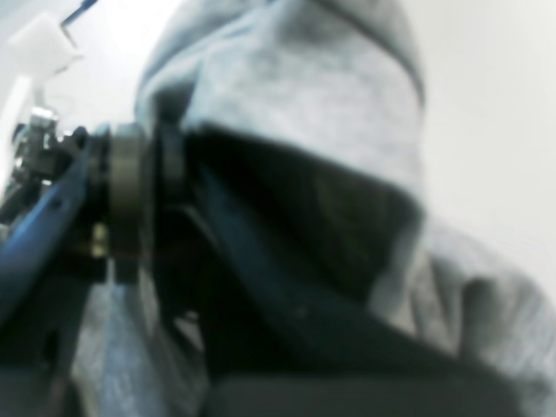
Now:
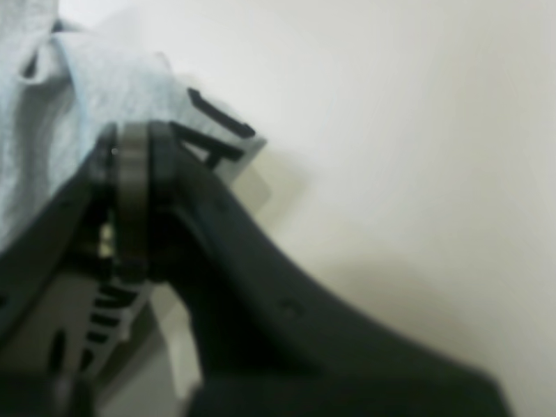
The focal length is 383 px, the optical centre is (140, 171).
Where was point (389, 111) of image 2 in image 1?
out of view
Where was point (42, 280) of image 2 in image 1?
on the gripper
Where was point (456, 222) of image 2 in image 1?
out of view
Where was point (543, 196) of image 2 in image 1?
out of view
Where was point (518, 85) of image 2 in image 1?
out of view
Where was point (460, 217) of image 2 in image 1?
out of view
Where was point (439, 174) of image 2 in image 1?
out of view
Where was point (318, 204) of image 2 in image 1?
out of view
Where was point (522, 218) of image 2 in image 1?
out of view
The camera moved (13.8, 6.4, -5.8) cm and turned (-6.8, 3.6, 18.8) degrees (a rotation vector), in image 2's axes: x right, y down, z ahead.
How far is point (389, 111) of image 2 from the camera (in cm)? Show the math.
Match in image 1: out of view, so can't triangulate
Depth ≈ 17.2 cm
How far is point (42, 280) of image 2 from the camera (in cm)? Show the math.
Match in image 1: it moves with the camera, so can't triangulate
Depth ≈ 6.4 cm
